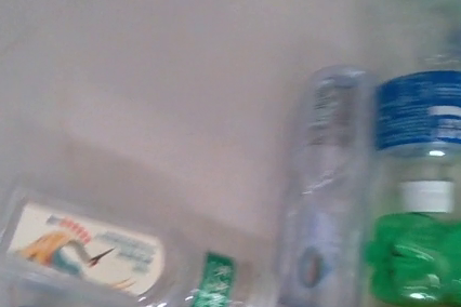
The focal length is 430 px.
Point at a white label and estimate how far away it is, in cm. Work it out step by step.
Location: (117, 257)
Edge pixels: (15, 230), (162, 270)
Apparent size = sqrt((162 - 15)^2 + (270 - 230)^2) = 152 px
Real size ≈ 7.7 cm
Depth = focal length * real size / apparent size = 430 * 7.7 / 152 = 21.8 cm
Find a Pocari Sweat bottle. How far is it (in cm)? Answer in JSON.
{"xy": [426, 128], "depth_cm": 26.3}
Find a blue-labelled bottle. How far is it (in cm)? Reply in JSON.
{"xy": [331, 163], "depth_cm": 25.6}
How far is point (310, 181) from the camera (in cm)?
25.5
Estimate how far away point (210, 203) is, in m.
0.293
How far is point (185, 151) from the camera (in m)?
0.294
